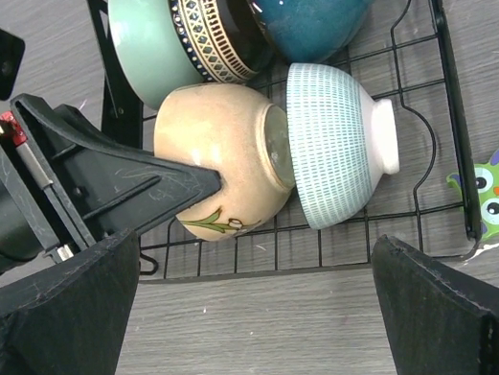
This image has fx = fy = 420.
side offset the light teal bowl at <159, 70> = 78 mm to the left
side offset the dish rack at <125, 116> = 124 mm to the left
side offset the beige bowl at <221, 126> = 22 mm to the left
